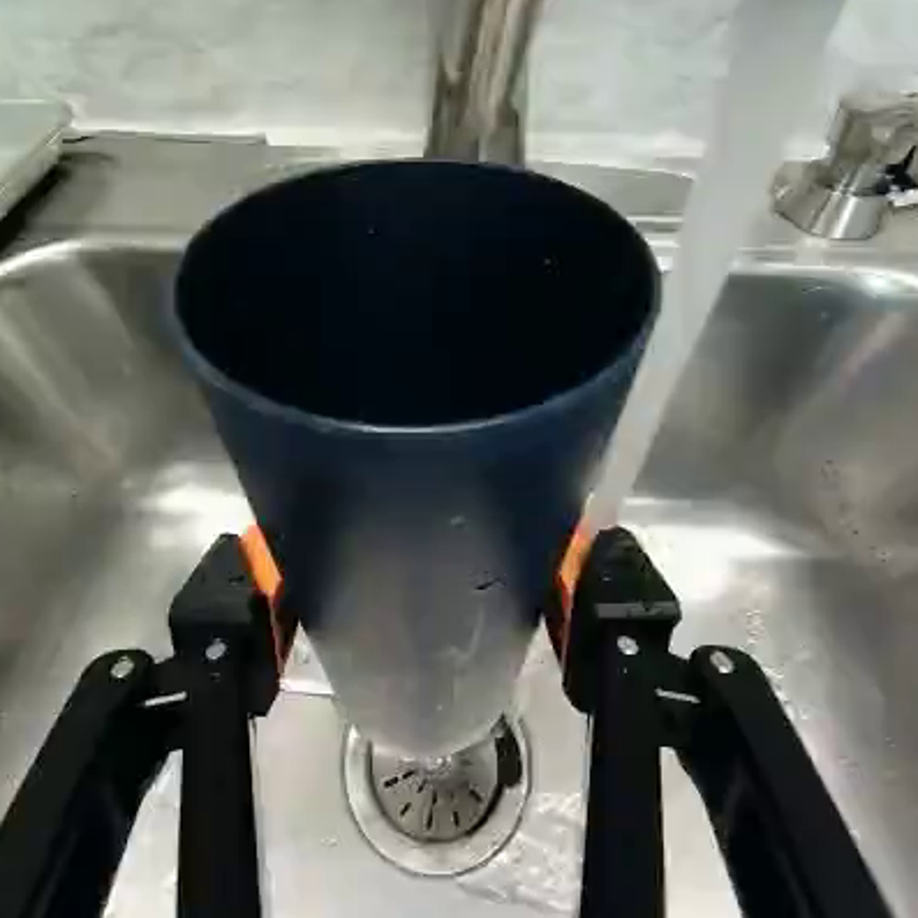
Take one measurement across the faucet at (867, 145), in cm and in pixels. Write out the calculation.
Actual span: about 6.9 cm
Edges: (867, 95), (867, 237)
Span in the image = 237 - 95 = 142 px
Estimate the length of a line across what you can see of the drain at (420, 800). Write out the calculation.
Actual span: about 10.3 cm
Edges: (351, 805), (526, 794)
Span in the image = sqrt((526 - 351)^2 + (805 - 794)^2) = 175 px
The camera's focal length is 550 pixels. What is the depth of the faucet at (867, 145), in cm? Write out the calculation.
Depth = focal length * actual span / span in the image = 550 * 6.9 / 142 = 26.7 cm
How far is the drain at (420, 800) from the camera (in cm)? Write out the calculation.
Depth = focal length * actual span / span in the image = 550 * 10.3 / 175 = 32.4 cm
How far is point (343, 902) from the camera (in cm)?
29.4
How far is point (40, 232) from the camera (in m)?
0.305
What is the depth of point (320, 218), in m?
0.122
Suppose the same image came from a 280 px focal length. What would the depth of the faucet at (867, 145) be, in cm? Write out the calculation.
Depth = focal length * actual span / span in the image = 280 * 6.9 / 142 = 13.6 cm
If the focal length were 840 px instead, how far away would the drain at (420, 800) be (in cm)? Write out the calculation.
Depth = focal length * actual span / span in the image = 840 * 10.3 / 175 = 49.4 cm
